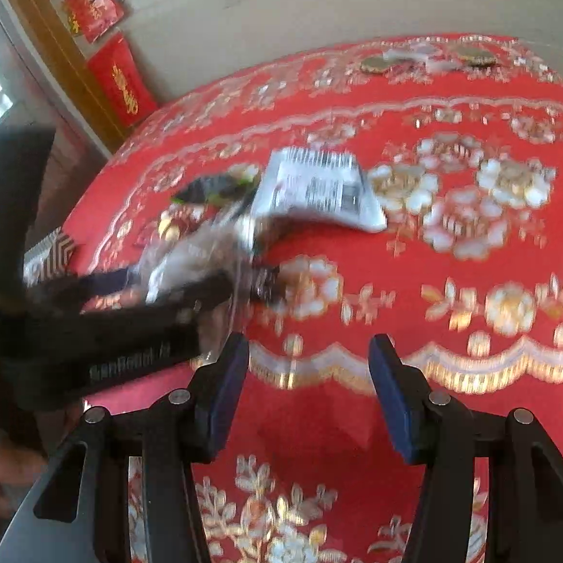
### What's the physical length of the white packet at [309, 185]?
1: 7.6 cm
2: 13.5 cm
3: 4.2 cm
1

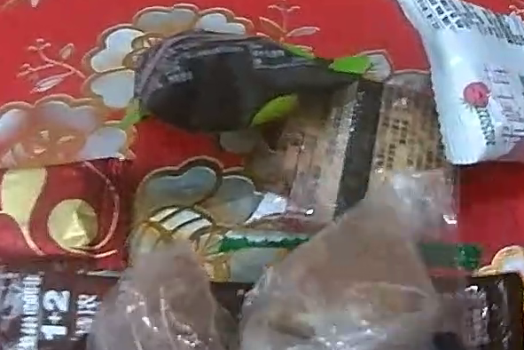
### What's the physical length of the black snack packet at [207, 83]?
1: 2.2 cm
2: 4.7 cm
2

